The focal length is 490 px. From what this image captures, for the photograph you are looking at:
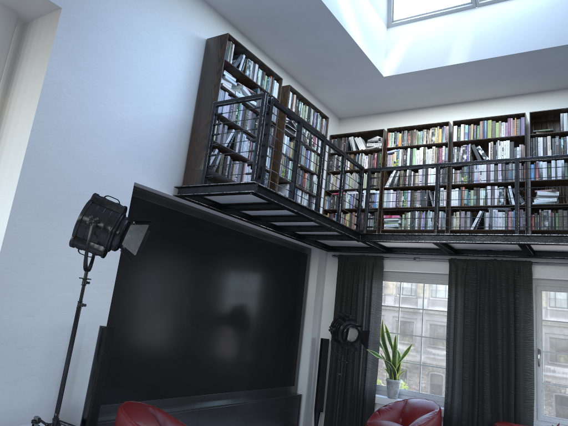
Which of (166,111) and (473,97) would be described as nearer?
(166,111)

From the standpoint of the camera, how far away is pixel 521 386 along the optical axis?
535 cm

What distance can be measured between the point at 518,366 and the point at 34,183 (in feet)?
17.1

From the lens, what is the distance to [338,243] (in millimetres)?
6786

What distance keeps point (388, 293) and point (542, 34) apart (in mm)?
3644

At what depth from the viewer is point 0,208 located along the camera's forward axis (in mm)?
3451

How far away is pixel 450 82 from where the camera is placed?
6211 mm

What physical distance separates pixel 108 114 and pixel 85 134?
294mm

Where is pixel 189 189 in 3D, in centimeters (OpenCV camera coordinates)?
(-88, -3, 459)

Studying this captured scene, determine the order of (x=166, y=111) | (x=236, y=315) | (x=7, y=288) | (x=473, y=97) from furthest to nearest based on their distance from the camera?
(x=473, y=97) → (x=236, y=315) → (x=166, y=111) → (x=7, y=288)

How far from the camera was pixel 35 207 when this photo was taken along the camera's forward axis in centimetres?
352

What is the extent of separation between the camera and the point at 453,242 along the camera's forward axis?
5.33 m

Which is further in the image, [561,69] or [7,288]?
[561,69]

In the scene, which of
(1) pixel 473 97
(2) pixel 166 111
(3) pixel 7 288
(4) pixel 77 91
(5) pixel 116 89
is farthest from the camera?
(1) pixel 473 97

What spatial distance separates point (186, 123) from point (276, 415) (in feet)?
12.2

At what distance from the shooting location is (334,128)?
7.53m

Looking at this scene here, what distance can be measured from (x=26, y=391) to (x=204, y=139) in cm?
253

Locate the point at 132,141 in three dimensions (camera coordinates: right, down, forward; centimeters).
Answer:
(-131, -45, 428)

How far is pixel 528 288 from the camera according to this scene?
18.3 feet

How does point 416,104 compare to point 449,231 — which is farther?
point 416,104

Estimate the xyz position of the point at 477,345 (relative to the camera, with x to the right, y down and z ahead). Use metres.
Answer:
(2.24, 1.76, 5.68)

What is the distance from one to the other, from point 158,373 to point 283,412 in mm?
2230

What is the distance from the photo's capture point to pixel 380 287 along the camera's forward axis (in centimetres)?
654
